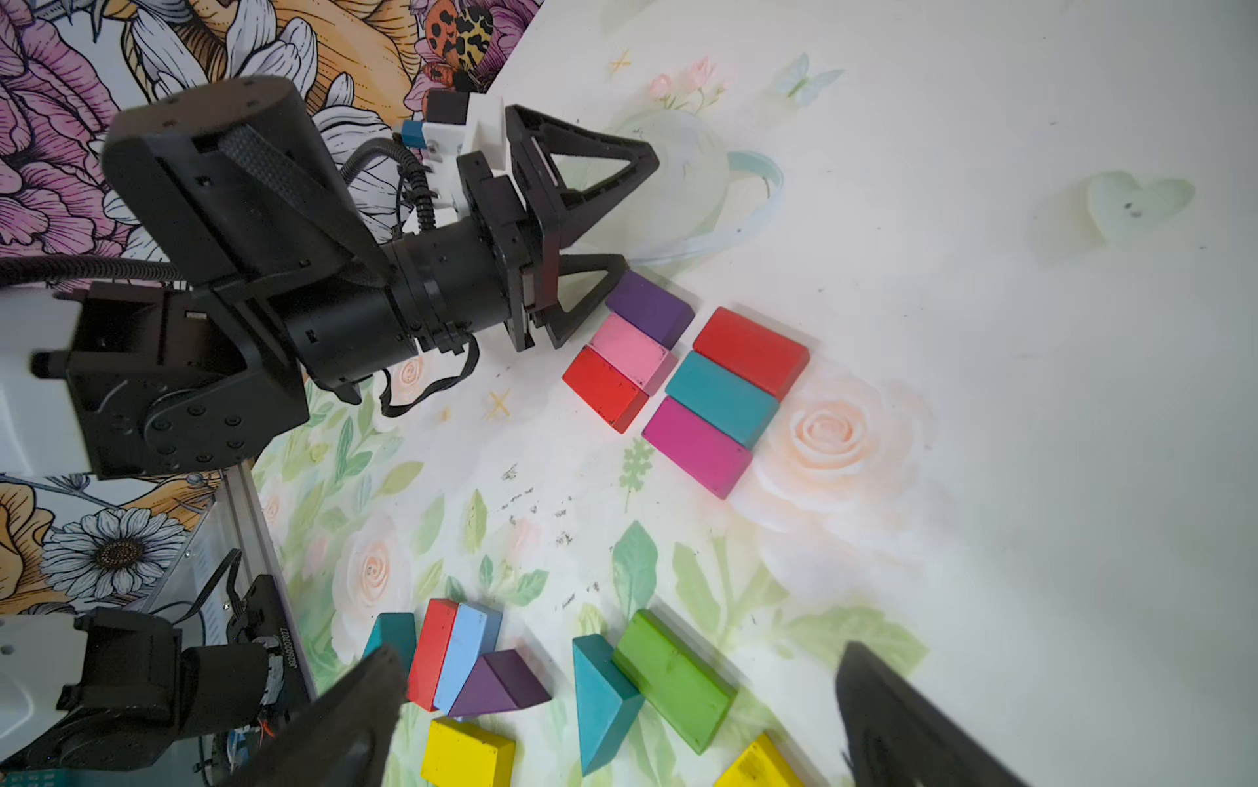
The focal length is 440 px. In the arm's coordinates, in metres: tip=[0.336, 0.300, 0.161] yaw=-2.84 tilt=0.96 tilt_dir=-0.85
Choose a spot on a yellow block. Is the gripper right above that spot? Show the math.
Yellow block: at (469, 758)
Where the gripper would land: (773, 628)
Gap right in the image: about -0.183 m
Gap up in the image: about -0.072 m
Image right, in the arm's axes = (cos(yaw), sin(yaw)) = (cos(-2.84), sin(-2.84)) = (-0.955, -0.297)
Image up, in the arm's axes = (-sin(yaw), cos(yaw)) = (0.297, -0.955)
Move = gap right * image right + gap up * image up = -0.183 * (-0.955, -0.297) + (-0.072) * (0.297, -0.955) = (0.153, 0.123) m
Goal = tip + move = (0.336, 0.300) + (0.153, 0.123) = (0.489, 0.423) m
Distance to move = sqrt(0.153^2 + 0.123^2) = 0.196 m
Lined up (within 0.02 m)? 0.196 >= 0.02, so no
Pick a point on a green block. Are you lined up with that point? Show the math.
Green block: at (679, 684)
Where the gripper would land: (773, 628)
Gap right in the image: about -0.044 m
Gap up in the image: about -0.025 m
Image right, in the arm's axes = (cos(yaw), sin(yaw)) = (cos(-2.84), sin(-2.84)) = (-0.955, -0.297)
Image up, in the arm's axes = (-sin(yaw), cos(yaw)) = (0.297, -0.955)
Move = gap right * image right + gap up * image up = -0.044 * (-0.955, -0.297) + (-0.025) * (0.297, -0.955) = (0.035, 0.037) m
Goal = tip + move = (0.336, 0.300) + (0.035, 0.037) = (0.371, 0.337) m
Distance to move = sqrt(0.035^2 + 0.037^2) = 0.051 m
Lined up (within 0.02 m)? 0.051 >= 0.02, so no
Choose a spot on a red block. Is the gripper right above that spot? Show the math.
Red block: at (736, 342)
Where the gripper would land: (773, 628)
Gap right in the image: about -0.001 m
Gap up in the image: about 0.143 m
Image right, in the arm's axes = (cos(yaw), sin(yaw)) = (cos(-2.84), sin(-2.84)) = (-0.955, -0.297)
Image up, in the arm's axes = (-sin(yaw), cos(yaw)) = (0.297, -0.955)
Move = gap right * image right + gap up * image up = -0.001 * (-0.955, -0.297) + 0.143 * (0.297, -0.955) = (0.043, -0.136) m
Goal = tip + move = (0.336, 0.300) + (0.043, -0.136) = (0.379, 0.164) m
Distance to move = sqrt(0.043^2 + (-0.136)^2) = 0.143 m
Lined up (within 0.02 m)? 0.143 >= 0.02, so no
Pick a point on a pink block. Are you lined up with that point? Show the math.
Pink block: at (679, 433)
Where the gripper would land: (773, 628)
Gap right in the image: about -0.039 m
Gap up in the image: about 0.097 m
Image right, in the arm's axes = (cos(yaw), sin(yaw)) = (cos(-2.84), sin(-2.84)) = (-0.955, -0.297)
Image up, in the arm's axes = (-sin(yaw), cos(yaw)) = (0.297, -0.955)
Move = gap right * image right + gap up * image up = -0.039 * (-0.955, -0.297) + 0.097 * (0.297, -0.955) = (0.066, -0.081) m
Goal = tip + move = (0.336, 0.300) + (0.066, -0.081) = (0.402, 0.219) m
Distance to move = sqrt(0.066^2 + (-0.081)^2) = 0.104 m
Lined up (within 0.02 m)? 0.104 >= 0.02, so no
